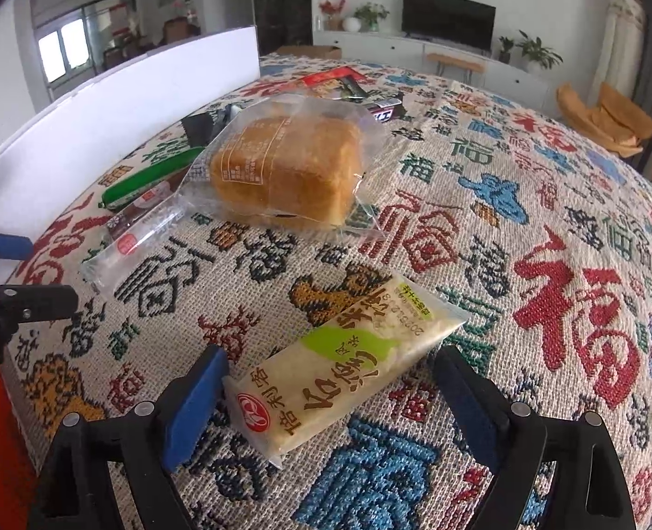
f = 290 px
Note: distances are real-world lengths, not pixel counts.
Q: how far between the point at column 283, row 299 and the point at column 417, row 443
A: 8.6 cm.
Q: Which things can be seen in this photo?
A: A pale snack packet, bagged bread, other small packages, a patterned cloth, black gripper jaws, a TV and potted plants.
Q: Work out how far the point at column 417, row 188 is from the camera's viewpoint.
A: 19.2 cm.
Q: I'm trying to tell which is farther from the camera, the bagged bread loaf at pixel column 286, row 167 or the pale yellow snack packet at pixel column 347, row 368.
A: The bagged bread loaf.
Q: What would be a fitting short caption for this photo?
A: Packaged food on a patterned cloth
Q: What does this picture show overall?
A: Black gripper jaws with blue pads are open around a pale packet on a colourfully patterned cloth, with bagged bread behind it and a living room in the background.
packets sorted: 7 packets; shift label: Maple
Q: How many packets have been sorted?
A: 7 packets have been sorted.
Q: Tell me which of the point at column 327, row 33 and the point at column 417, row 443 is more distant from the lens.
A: The point at column 327, row 33.
